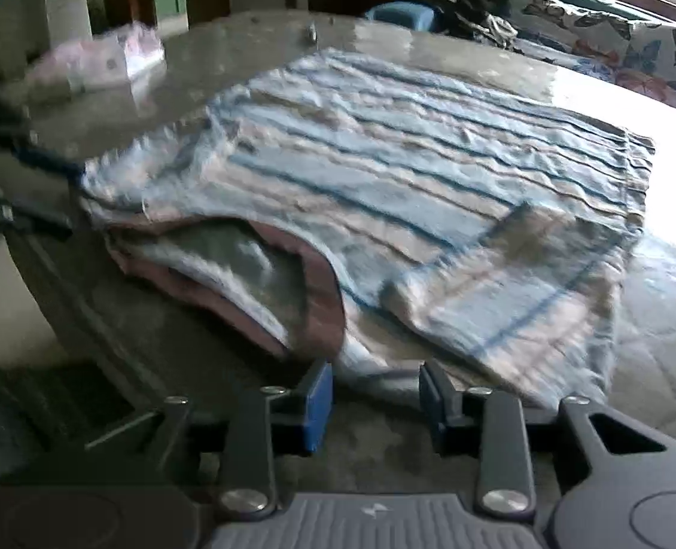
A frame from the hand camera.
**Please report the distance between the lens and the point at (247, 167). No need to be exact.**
327mm.

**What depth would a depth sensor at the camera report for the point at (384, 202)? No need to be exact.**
289mm.

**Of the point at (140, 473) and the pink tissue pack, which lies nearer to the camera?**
The point at (140, 473).

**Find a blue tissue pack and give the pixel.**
I don't see a blue tissue pack.

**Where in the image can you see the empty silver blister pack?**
I can't find the empty silver blister pack in this picture.

